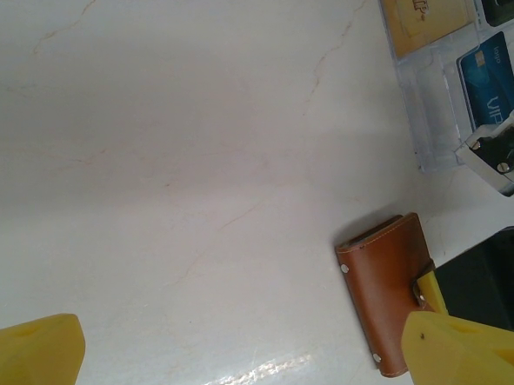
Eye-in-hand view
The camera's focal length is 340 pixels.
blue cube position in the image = Not visible
Vertical direction from the gripper's centerline to the blue credit card at (487, 81) in wrist view = up
